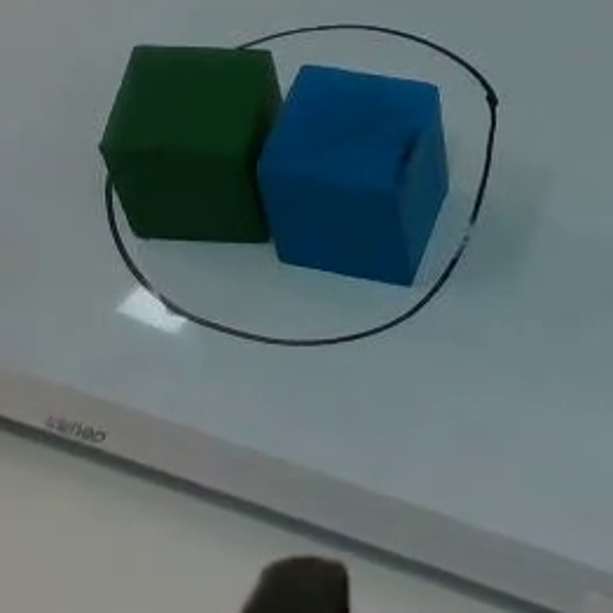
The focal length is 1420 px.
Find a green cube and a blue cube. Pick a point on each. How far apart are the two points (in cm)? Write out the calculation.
Green cube: pixel (195, 106), depth ≈ 48.1 cm
Blue cube: pixel (352, 174), depth ≈ 45.3 cm
Difference in the image plane ≈ 5.9 cm
Depth difference = 48.1 - 45.3 = 2.8 cm
Distance = √(difference in the image plane² + depth difference²) = √(5.9² + 2.8²) = 6.5 cm
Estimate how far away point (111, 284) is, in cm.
50.3
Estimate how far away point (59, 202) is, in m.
0.531
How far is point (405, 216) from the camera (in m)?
0.464
